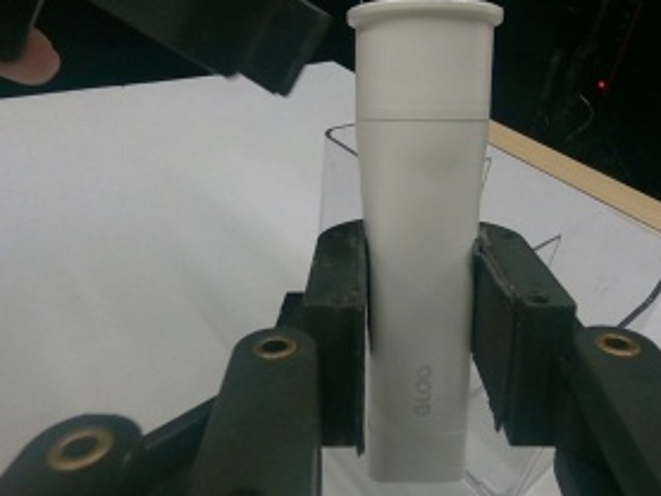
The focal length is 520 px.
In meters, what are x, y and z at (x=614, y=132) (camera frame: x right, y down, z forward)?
(0.937, -0.382, 1.627)

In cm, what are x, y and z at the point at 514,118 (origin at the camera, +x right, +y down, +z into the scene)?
(60.6, -42.8, 165.3)

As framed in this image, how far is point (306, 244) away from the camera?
0.32 meters

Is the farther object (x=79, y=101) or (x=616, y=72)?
(x=616, y=72)

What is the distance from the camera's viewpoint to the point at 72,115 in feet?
1.42

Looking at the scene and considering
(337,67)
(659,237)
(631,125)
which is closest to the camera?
(659,237)

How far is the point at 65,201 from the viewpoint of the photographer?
1.095ft

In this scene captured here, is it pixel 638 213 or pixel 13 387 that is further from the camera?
pixel 638 213

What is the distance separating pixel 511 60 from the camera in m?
1.59

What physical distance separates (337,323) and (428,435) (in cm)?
3.6

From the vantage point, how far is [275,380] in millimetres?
64

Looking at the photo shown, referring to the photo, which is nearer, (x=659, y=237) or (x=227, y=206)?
(x=659, y=237)

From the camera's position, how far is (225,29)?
8.0 centimetres

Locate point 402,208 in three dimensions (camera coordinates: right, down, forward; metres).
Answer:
(0.012, -0.007, 0.085)

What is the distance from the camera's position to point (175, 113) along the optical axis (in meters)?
0.46

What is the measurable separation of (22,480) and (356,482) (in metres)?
0.16

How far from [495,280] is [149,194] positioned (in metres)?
0.31

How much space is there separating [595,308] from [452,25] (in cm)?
15.6

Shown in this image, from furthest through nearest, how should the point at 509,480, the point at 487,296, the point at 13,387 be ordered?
the point at 13,387
the point at 509,480
the point at 487,296

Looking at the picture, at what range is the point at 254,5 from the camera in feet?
0.27

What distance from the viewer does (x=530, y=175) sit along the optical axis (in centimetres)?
20.2

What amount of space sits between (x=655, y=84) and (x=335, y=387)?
173.8cm

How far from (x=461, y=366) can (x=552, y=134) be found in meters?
1.92
